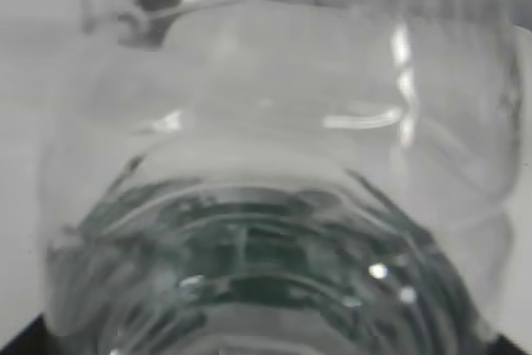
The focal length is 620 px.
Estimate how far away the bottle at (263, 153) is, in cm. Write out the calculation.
Actual size: about 23.4 cm
Endpoints: (44, 153), (518, 153)
Size in the image = 518 - 44 = 474 px
Distance from the camera = focal length * actual size / size in the image = 620 * 23.4 / 474 = 30.6 cm
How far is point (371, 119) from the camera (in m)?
0.351
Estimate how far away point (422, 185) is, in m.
0.288
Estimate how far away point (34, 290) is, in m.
0.208
